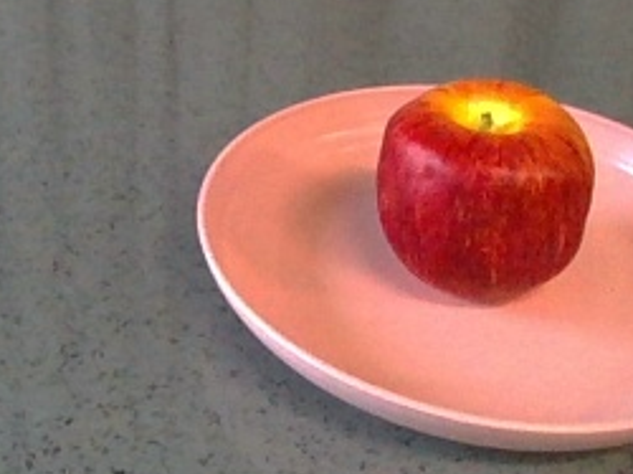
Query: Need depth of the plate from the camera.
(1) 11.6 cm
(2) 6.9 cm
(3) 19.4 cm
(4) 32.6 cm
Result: 4
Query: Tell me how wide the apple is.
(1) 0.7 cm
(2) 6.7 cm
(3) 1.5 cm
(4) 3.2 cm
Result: 2
